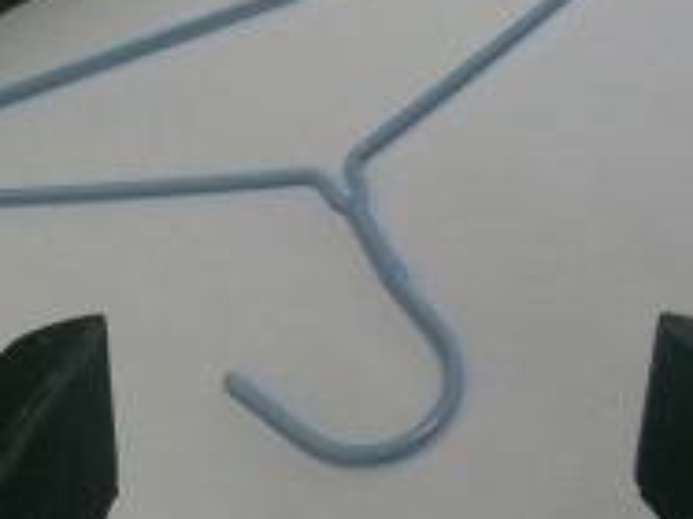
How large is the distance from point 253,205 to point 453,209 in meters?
0.062

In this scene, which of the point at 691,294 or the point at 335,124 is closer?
the point at 691,294

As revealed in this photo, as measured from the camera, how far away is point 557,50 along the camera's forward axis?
0.928 ft

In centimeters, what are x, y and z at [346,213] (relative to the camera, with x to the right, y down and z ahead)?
(0.0, -1.4, 24.7)

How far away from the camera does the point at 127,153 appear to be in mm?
280

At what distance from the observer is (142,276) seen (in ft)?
0.799

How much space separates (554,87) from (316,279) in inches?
4.12

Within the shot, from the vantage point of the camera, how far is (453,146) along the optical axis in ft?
0.853

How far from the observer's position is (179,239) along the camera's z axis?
0.825ft

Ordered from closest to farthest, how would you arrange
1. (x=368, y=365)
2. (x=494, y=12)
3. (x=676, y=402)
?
(x=676, y=402), (x=368, y=365), (x=494, y=12)

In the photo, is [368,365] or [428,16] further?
[428,16]

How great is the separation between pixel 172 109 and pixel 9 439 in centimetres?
23.5

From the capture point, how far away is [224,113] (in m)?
0.286

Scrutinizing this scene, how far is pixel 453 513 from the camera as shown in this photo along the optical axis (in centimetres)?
18.4

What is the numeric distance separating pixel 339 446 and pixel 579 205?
0.101 meters

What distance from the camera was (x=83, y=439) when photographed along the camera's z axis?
87 mm

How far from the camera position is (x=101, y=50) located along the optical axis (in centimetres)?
32.1

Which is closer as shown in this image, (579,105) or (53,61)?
(579,105)

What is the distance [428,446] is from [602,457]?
0.133ft

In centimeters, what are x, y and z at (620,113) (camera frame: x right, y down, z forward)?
(8.5, -4.5, 26.0)

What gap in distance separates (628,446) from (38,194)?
0.200 m

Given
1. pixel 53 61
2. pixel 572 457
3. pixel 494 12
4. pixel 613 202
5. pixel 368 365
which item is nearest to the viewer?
pixel 572 457

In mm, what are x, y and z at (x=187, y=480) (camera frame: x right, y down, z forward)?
(-40, 56, 198)
